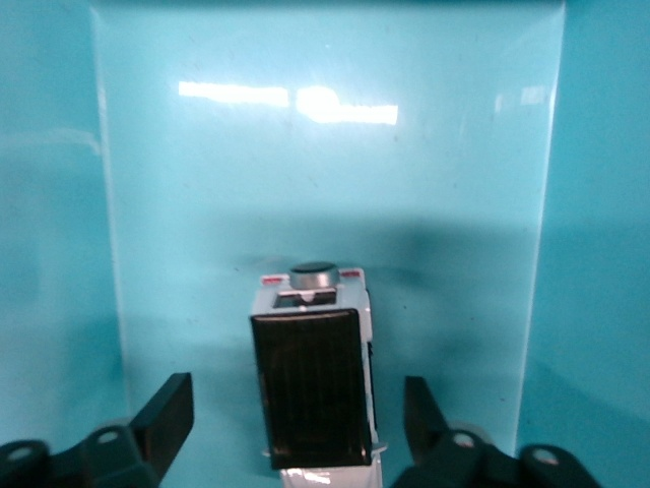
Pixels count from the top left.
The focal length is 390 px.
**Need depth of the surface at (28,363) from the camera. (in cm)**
about 15.9 cm

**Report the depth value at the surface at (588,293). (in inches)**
about 6.4 in

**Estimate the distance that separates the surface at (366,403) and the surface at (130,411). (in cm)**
about 14.9 cm

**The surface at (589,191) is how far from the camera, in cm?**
about 16.2 cm

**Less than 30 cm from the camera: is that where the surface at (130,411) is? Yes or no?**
yes

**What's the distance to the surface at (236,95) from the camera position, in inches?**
about 7.4 in

